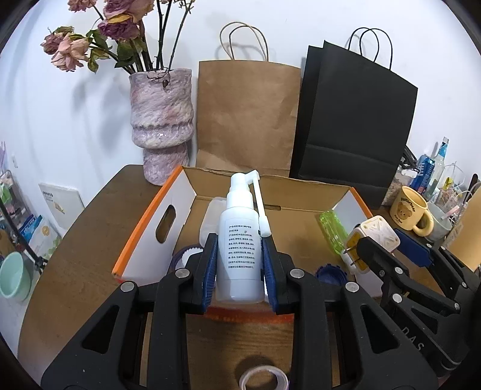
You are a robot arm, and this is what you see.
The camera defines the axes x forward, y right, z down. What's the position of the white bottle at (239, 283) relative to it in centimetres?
[8.7, 0.0, 4.8]
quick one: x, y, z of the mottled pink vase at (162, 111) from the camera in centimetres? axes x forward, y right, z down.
[27.7, -13.0, -13.4]
